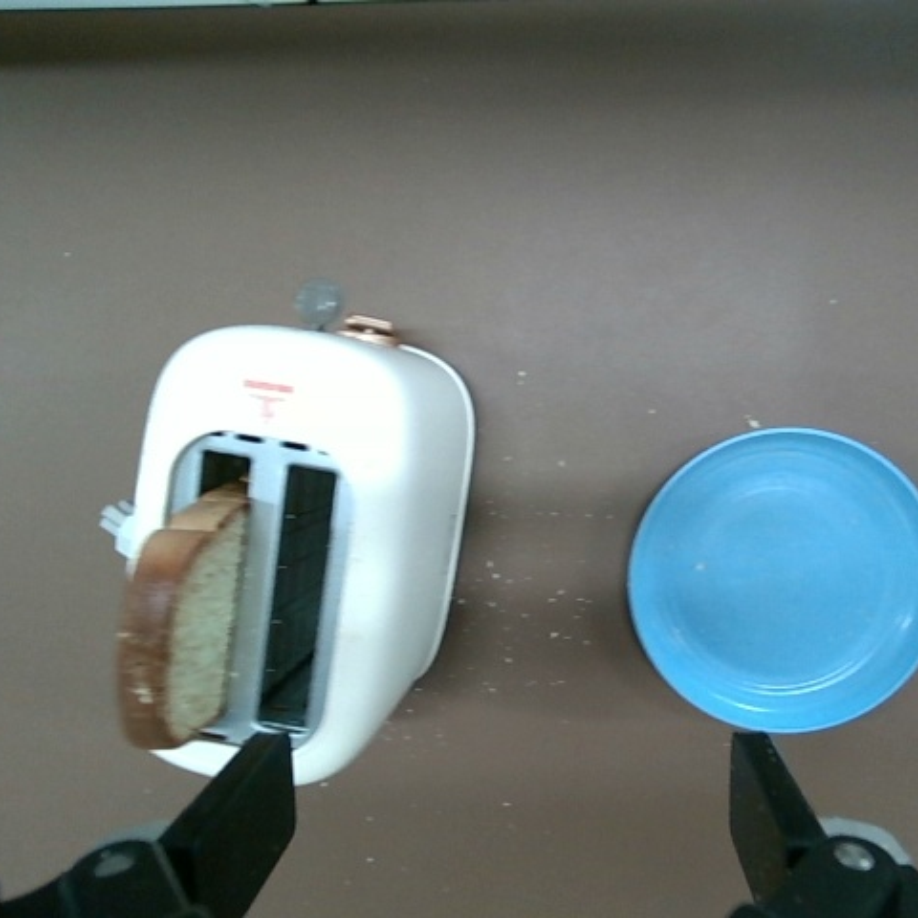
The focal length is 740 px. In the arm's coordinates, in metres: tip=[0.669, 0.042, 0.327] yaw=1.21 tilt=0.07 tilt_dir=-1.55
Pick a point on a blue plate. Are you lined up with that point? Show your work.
Blue plate: at (786, 578)
Going straight down, the gripper lands at: (580, 502)
Offset right in the image ≈ 0.135 m
Offset up in the image ≈ -0.053 m
Image right, in the arm's axes = (cos(yaw), sin(yaw)) = (cos(1.21), sin(1.21)) = (0.353, 0.936)
Image up, in the arm's axes = (-sin(yaw), cos(yaw)) = (-0.936, 0.353)
Move = offset right · image right + offset up · image up = 0.135 · (0.353, 0.936) + (-0.053) · (-0.936, 0.353) = (0.097, 0.108) m
Target = tip + move = (0.669, 0.042) + (0.097, 0.108) = (0.766, 0.150) m
Length of the move = √(0.097² + 0.108²) = 0.145 m
Lined up (within 0.02 m)? 0.145 ≥ 0.02, so no
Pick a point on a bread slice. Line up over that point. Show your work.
Bread slice: at (178, 616)
Going straight down, the gripper lands at: (580, 502)
Offset right in the image ≈ -0.151 m
Offset up in the image ≈ -0.009 m
Image right, in the arm's axes = (cos(yaw), sin(yaw)) = (cos(1.21), sin(1.21)) = (0.353, 0.936)
Image up, in the arm's axes = (-sin(yaw), cos(yaw)) = (-0.936, 0.353)
Move = offset right · image right + offset up · image up = -0.151 · (0.353, 0.936) + (-0.009) · (-0.936, 0.353) = (-0.045, -0.145) m
Target = tip + move = (0.669, 0.042) + (-0.045, -0.145) = (0.624, -0.103) m
Length of the move = √((-0.045)² + (-0.145)²) = 0.152 m
Lined up to begin with (within 0.02 m)? 0.152 ≥ 0.02, so no
